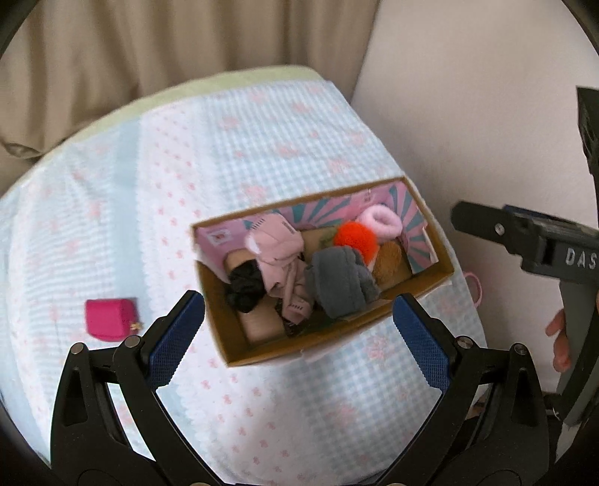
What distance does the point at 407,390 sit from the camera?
25.1 centimetres

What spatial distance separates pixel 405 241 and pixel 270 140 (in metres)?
0.341

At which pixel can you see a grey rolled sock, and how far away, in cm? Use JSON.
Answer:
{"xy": [339, 286], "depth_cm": 25.3}

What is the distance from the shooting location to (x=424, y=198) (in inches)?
23.13

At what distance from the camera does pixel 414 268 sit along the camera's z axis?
12.40 inches

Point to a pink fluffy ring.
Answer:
[380, 221]

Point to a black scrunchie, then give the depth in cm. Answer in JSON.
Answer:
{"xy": [243, 286], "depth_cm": 27.2}

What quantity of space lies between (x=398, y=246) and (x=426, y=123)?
38.1cm

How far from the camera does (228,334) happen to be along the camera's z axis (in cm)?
23.8

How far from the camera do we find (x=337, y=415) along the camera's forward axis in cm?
23.8

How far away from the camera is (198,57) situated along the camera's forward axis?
1.503 ft

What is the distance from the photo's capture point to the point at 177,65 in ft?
1.494

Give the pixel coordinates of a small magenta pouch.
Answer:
(109,318)

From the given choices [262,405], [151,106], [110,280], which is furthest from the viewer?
[151,106]

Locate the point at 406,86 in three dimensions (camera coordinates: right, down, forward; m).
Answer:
(0.287, -0.399, 0.486)

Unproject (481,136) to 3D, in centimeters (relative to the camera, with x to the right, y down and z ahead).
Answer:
(39.0, -20.9, 34.9)

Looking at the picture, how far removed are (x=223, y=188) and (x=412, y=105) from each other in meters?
0.522

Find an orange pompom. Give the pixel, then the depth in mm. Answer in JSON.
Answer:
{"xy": [356, 239], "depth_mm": 292}

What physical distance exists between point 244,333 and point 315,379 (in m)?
0.115

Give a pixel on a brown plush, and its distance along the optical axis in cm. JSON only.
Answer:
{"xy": [389, 260], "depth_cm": 32.4}

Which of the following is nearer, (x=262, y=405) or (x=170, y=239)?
(x=262, y=405)

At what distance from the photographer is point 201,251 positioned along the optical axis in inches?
9.82

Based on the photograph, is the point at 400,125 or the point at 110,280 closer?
the point at 110,280
